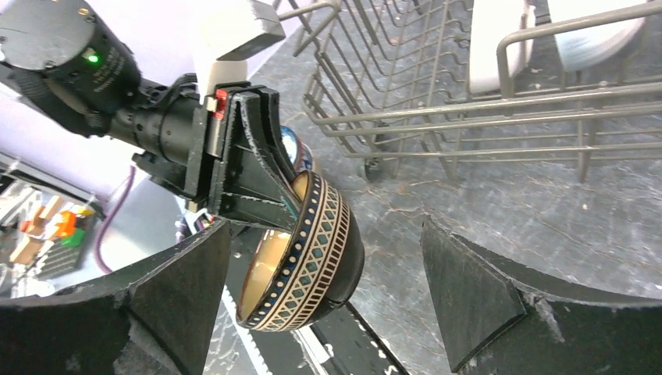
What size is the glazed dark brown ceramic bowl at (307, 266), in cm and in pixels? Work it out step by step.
Real size ≈ 8.7 cm
Edges: (273, 330), (342, 199)
Size in the image = sqrt((342 - 273)^2 + (330 - 199)^2) = 148 px
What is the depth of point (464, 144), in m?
0.400
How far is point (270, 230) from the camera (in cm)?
27.9
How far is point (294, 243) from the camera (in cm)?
18.0
